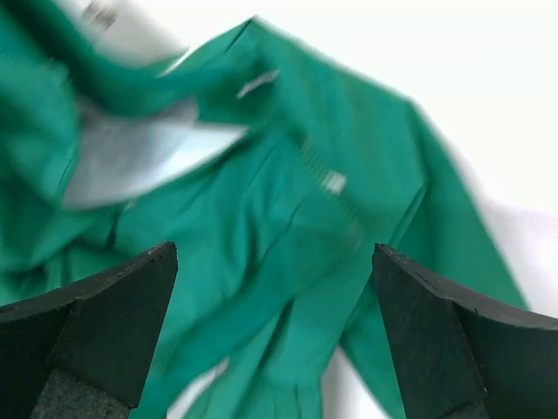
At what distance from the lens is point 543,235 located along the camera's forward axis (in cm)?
22.6

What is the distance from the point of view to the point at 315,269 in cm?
22.4

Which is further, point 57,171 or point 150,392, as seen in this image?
point 150,392

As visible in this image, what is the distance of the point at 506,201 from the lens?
0.23 metres

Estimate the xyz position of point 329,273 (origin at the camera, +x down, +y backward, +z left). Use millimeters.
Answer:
(44, -226, -28)

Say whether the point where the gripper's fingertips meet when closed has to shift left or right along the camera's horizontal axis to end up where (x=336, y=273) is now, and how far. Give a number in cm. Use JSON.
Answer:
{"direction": "right", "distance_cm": 3.8}

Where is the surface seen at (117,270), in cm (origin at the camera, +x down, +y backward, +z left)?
(2.0, -10.8, 5.4)

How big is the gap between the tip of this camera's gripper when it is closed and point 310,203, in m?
0.08

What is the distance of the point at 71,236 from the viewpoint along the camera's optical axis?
28.7cm

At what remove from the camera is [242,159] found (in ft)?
0.79

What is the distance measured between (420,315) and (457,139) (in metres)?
0.17

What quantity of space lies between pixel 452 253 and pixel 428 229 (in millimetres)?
21

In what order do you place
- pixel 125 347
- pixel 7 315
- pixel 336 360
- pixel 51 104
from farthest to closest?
pixel 336 360 → pixel 51 104 → pixel 125 347 → pixel 7 315

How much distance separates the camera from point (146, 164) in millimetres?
284

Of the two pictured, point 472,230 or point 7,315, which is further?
point 472,230

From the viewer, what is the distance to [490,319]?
6.8 centimetres

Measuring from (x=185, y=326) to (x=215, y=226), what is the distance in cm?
7.3

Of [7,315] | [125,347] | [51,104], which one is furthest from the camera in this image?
[51,104]

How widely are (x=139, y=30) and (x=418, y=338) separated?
11.38 inches

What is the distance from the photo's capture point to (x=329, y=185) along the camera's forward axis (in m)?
0.22

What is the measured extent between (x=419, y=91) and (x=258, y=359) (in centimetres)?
21.8

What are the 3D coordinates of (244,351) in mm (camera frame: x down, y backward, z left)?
(107, -253, 31)

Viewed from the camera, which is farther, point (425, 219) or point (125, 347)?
point (425, 219)

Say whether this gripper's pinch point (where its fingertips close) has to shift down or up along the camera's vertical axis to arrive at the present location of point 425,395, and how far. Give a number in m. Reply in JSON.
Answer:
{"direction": "down", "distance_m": 0.033}

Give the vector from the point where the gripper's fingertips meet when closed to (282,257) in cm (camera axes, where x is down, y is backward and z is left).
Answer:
(1.4, -7.9, -0.3)

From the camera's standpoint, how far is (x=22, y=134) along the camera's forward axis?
0.23m
